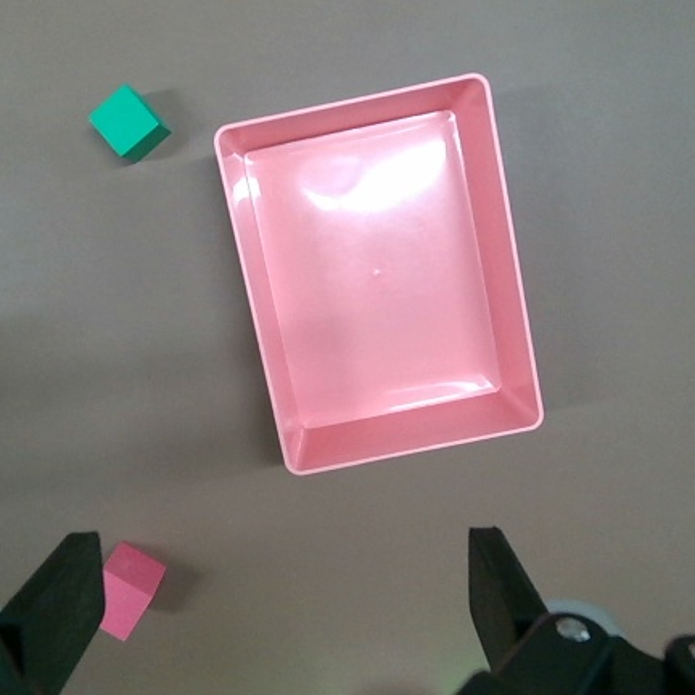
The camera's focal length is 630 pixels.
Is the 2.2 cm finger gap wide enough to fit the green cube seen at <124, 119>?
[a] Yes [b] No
[b]
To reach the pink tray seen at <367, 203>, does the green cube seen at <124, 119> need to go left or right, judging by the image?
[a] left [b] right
[b]
